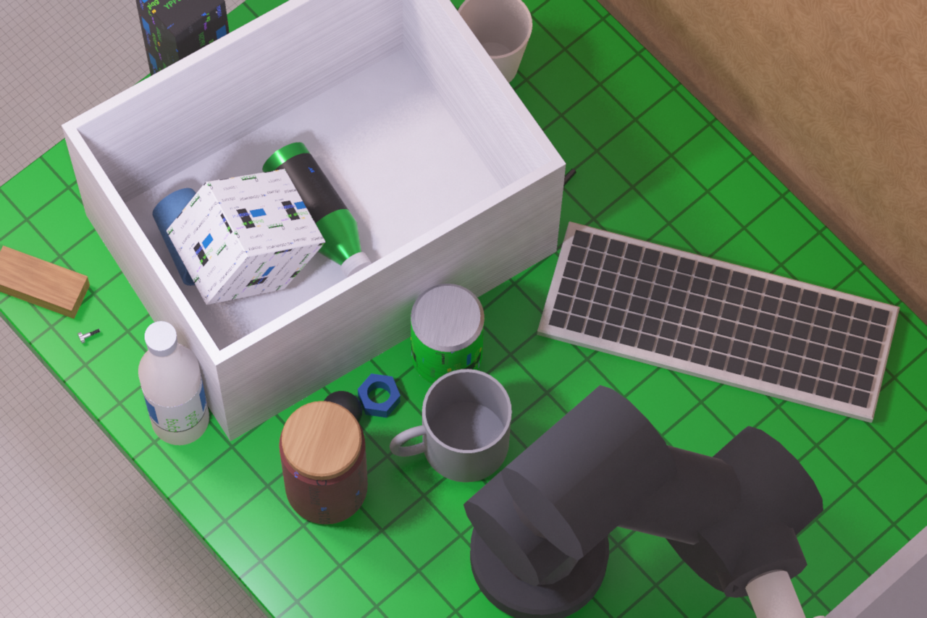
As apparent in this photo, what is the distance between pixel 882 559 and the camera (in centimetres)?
286.5

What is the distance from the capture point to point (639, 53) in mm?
3078

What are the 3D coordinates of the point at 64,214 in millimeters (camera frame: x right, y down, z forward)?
(-423, -100, 2997)

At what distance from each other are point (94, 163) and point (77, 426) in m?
0.964

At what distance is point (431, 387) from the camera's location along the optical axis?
2832 millimetres

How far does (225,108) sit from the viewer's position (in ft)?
9.669

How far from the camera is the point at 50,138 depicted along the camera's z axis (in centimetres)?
384.0

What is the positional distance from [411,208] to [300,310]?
1.039ft

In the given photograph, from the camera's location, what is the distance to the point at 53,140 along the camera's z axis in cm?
383.9

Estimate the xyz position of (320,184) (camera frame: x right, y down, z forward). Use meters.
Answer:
(-0.150, -0.130, 2.956)

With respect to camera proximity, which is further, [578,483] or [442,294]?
[442,294]

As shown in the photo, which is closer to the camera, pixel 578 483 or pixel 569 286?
pixel 578 483

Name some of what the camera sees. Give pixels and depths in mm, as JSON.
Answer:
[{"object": "nut", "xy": [376, 383], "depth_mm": 2916}, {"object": "bottle", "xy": [172, 387], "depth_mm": 2762}]

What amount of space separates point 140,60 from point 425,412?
1.213m

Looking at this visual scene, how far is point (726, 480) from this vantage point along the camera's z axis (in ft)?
8.382

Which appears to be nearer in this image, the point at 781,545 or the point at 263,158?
the point at 781,545

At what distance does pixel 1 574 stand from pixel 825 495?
3.963ft

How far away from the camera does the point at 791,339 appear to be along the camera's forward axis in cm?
293.6
